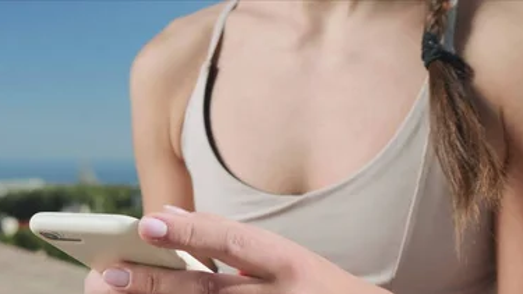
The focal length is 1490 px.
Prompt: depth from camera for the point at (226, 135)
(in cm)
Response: 118.9 cm

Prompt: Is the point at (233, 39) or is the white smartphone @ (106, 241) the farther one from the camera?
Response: the point at (233, 39)

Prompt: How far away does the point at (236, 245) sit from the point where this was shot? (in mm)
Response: 911 mm

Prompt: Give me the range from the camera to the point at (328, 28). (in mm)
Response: 1192 mm

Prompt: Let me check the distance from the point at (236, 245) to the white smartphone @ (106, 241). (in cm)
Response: 8.8 cm

